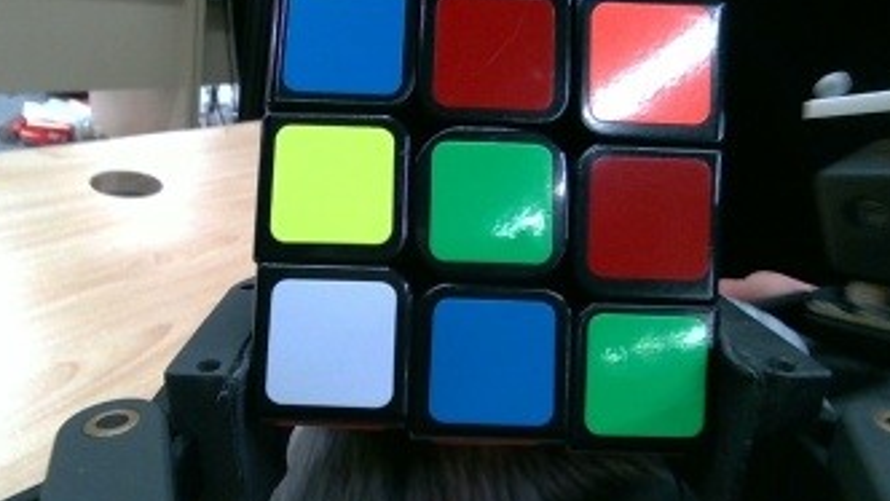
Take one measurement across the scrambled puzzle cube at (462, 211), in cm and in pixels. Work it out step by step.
True span ~ 6.1 cm
Edge pixels: (259, 203), (715, 222)
Span in pixels = sqrt((715 - 259)**2 + (222 - 203)**2) = 456 px
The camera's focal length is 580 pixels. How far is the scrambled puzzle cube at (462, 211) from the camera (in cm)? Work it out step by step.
Distance from the camera = focal length * true span / span in pixels = 580 * 6.1 / 456 = 7.8 cm
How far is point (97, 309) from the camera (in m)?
0.301
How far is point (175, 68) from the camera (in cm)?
170.2
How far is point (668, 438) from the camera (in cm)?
7.4
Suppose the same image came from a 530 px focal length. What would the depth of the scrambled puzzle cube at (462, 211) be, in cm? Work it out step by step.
Distance from the camera = focal length * true span / span in pixels = 530 * 6.1 / 456 = 7.1 cm
